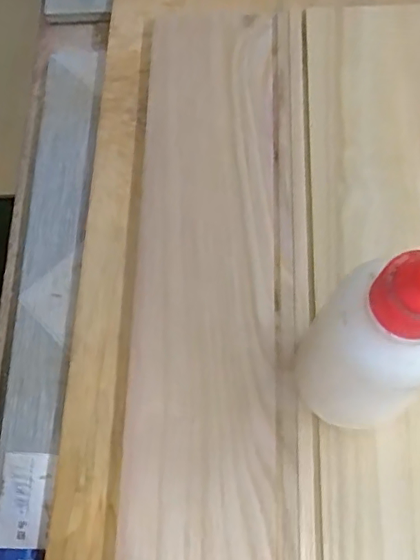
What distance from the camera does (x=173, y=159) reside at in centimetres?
36.6

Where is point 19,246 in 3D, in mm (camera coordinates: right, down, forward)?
(-129, -21, 362)

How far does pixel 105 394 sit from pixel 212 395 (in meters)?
0.063

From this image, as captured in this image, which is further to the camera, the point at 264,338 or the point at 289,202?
the point at 289,202

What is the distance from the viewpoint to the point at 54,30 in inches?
17.24

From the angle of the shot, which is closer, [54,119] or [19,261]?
[19,261]

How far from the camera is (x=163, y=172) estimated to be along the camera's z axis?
362 mm

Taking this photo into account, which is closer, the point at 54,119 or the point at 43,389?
the point at 43,389

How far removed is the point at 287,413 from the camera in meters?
0.284

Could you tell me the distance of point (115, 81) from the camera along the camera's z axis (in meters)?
0.401

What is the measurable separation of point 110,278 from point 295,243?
11.5 cm

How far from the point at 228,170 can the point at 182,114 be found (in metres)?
0.054

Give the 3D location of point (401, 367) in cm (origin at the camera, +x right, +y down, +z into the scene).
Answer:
(7.3, 3.4, 20.3)

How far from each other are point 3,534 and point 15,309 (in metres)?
0.139

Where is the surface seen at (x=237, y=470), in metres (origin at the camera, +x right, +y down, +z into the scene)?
(0.015, 0.102, 0.271)

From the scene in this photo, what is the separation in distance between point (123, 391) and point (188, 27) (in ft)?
0.867

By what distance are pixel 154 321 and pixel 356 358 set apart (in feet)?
0.461

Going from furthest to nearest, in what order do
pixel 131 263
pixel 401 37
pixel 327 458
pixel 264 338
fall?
1. pixel 401 37
2. pixel 131 263
3. pixel 264 338
4. pixel 327 458

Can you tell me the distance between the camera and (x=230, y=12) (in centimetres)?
40.5

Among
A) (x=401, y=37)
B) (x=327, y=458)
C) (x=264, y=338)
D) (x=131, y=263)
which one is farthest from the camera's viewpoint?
(x=401, y=37)

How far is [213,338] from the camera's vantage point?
30.8 centimetres

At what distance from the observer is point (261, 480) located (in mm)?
270

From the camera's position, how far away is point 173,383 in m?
0.298
